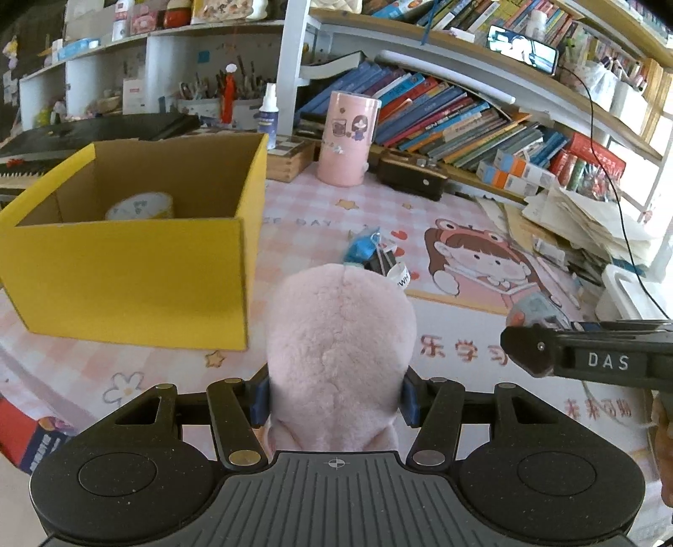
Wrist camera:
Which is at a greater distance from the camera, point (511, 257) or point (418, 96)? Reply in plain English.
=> From the camera's viewpoint, the farther of point (511, 257) and point (418, 96) is point (418, 96).
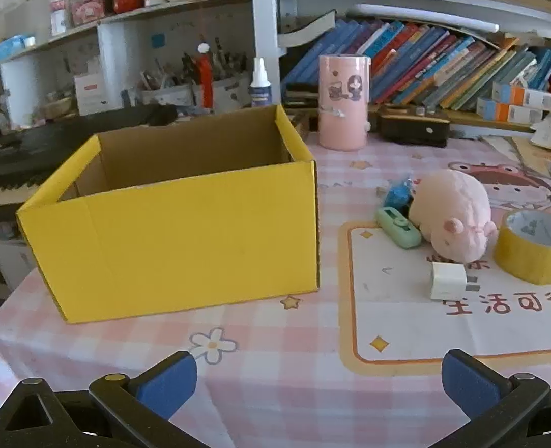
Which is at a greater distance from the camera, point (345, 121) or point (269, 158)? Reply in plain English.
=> From the camera's viewpoint, the farther of point (345, 121) and point (269, 158) is point (345, 121).
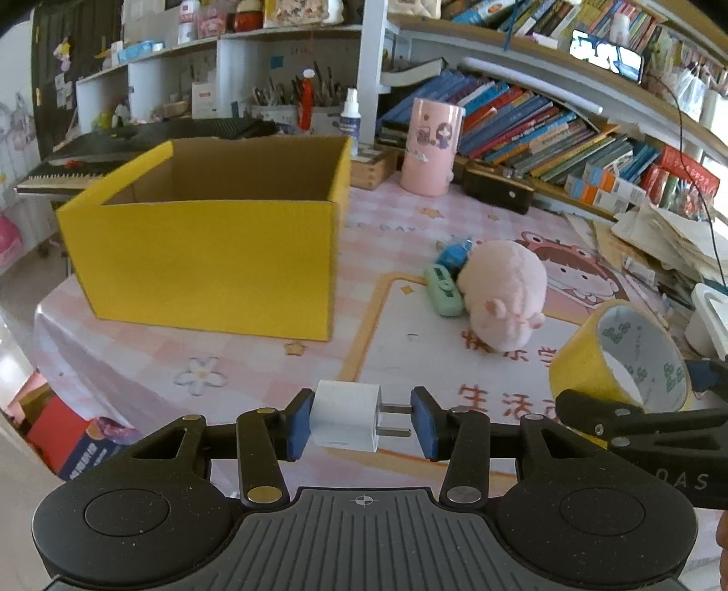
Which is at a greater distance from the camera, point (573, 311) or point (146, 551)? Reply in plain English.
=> From the camera's viewpoint, the farther of point (573, 311) and point (146, 551) is point (573, 311).
